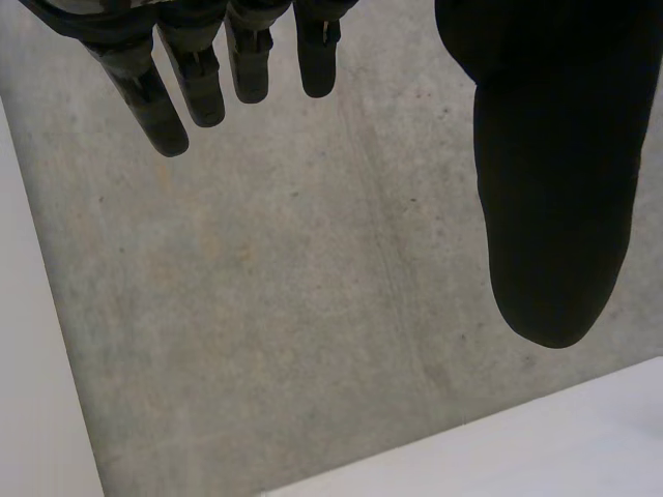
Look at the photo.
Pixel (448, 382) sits 0.751 m from the camera.
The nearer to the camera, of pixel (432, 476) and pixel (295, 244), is pixel (432, 476).
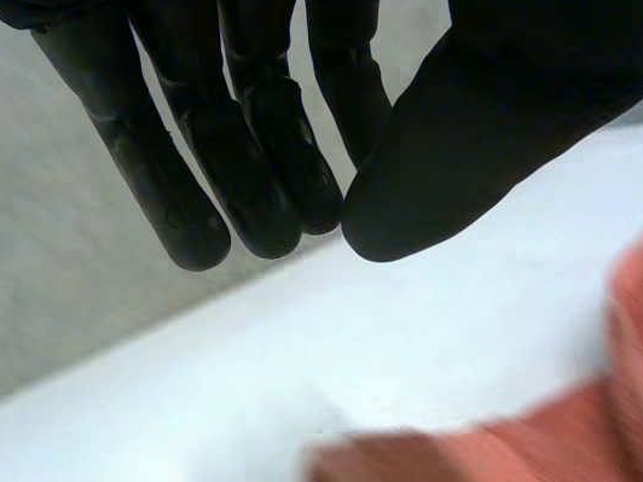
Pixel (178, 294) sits 0.617 m from the camera.
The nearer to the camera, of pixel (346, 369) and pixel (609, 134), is pixel (346, 369).
